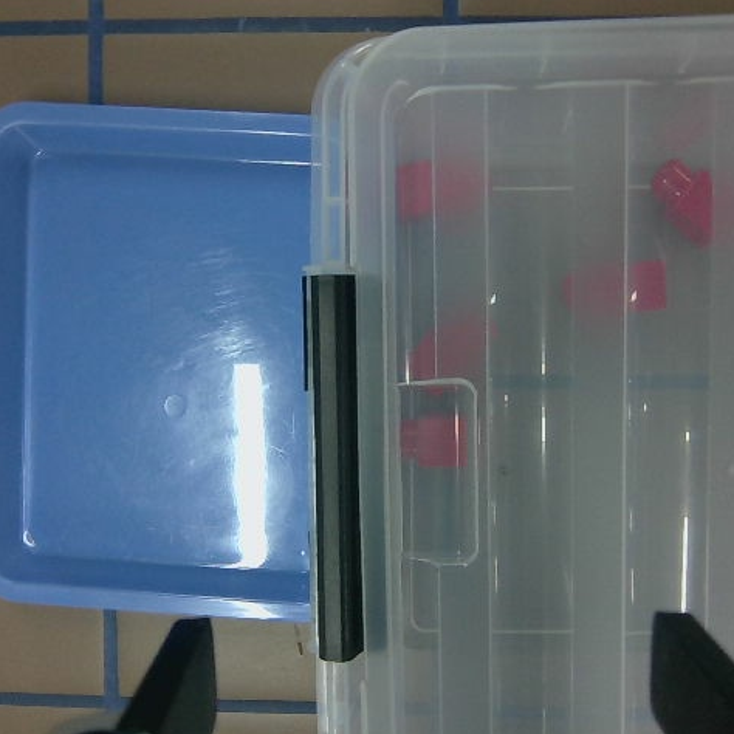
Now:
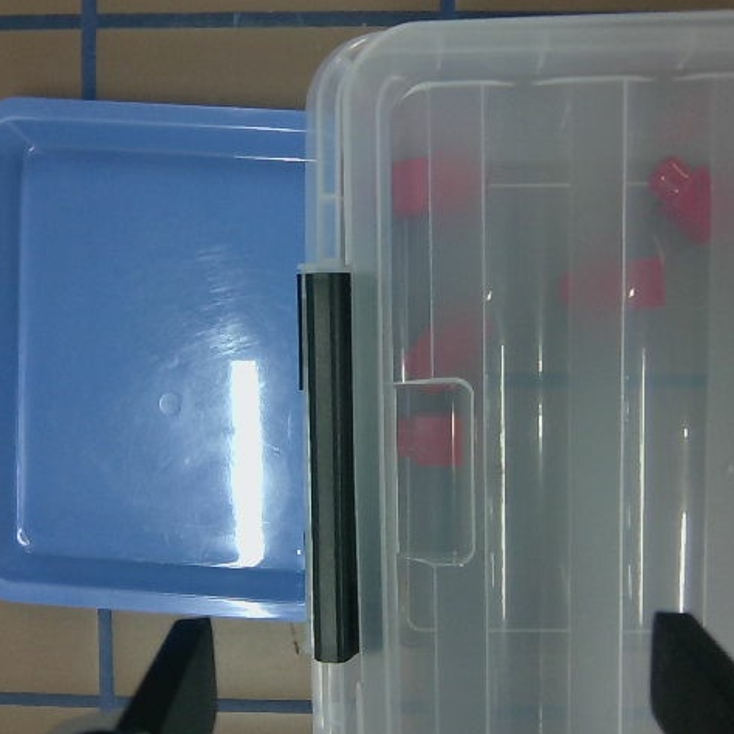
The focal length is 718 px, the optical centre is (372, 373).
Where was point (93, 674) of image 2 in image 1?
[98, 674]
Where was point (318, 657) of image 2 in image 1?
[322, 656]
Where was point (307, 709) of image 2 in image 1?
[311, 710]
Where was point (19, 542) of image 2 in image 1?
[25, 543]
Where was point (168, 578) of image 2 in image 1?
[172, 579]
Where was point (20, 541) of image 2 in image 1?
[26, 542]
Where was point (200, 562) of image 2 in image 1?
[204, 563]
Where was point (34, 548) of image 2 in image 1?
[40, 549]
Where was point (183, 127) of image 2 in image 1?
[189, 131]
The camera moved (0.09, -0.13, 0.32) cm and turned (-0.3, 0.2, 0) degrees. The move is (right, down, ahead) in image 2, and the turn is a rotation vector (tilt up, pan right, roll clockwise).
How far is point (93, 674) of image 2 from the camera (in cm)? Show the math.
Same point in image 1: (98, 674)
Lens distortion: small
With the camera's turn undone = (98, 674) rotated by (0.3, -0.2, 0) degrees = (96, 670)
Parallax in y = 670 - 674 = -4 px, too small to triangulate
Depth: about 51.1 cm
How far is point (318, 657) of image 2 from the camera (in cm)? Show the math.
Same point in image 1: (322, 656)
Lens distortion: small
With the camera's turn undone = (322, 656) rotated by (0.3, -0.2, 0) degrees = (320, 652)
Parallax in y = 652 - 657 = -5 px, too small to triangulate
Depth: about 32.0 cm
